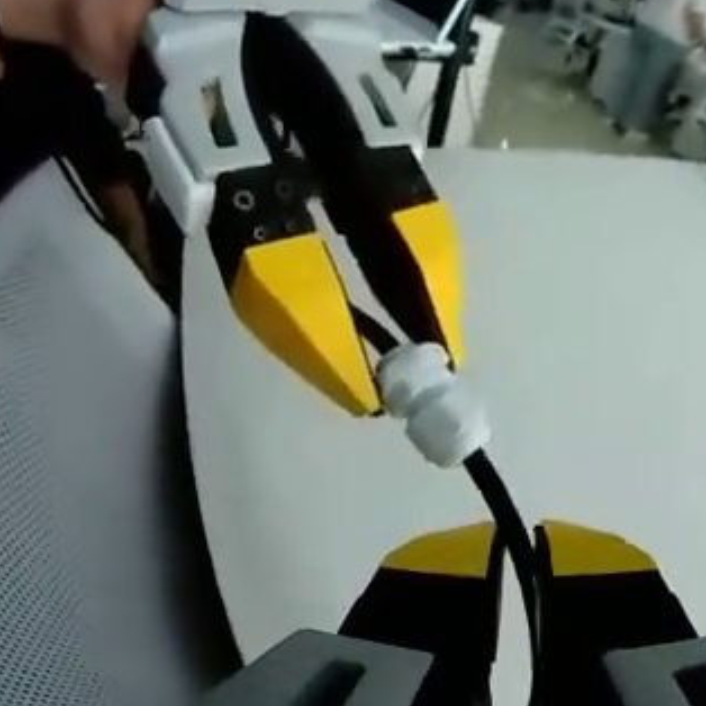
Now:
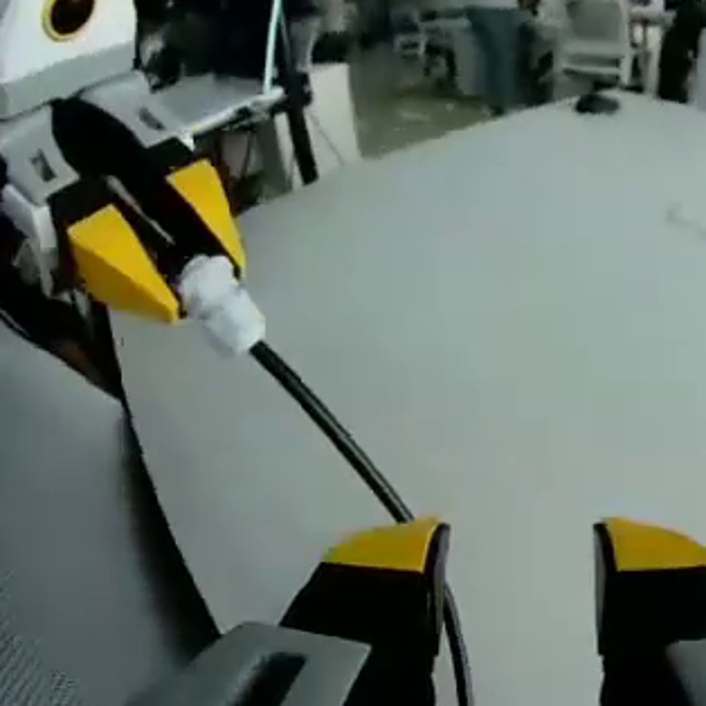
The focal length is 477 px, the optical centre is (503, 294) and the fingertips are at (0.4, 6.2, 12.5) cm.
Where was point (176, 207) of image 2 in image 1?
[398, 267]
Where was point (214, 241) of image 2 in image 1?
[434, 324]
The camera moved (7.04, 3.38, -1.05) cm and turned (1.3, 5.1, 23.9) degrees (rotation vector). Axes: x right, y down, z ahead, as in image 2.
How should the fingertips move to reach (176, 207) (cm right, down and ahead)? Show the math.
Same point in image 1: (398, 267)
Lens distortion: too large to triangulate
Estimated depth ≈ 14.0 cm
Right of the camera ≈ -11.7 cm
Down from the camera ≈ -3.1 cm
From the fingertips = (right, down, depth) - fingertips = (-11.7, -3.1, 14.0) - (0.4, 6.2, 12.5) = (-12.1, -9.3, 1.5) cm
Between the fingers? no
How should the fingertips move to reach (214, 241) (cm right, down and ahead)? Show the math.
Same point in image 1: (434, 324)
Lens distortion: too large to triangulate
Estimated depth ≈ 14.0 cm
Right of the camera ≈ -9.8 cm
Down from the camera ≈ -1.8 cm
From the fingertips = (right, down, depth) - fingertips = (-9.8, -1.8, 14.0) - (0.4, 6.2, 12.5) = (-10.2, -8.0, 1.5) cm
Between the fingers? no
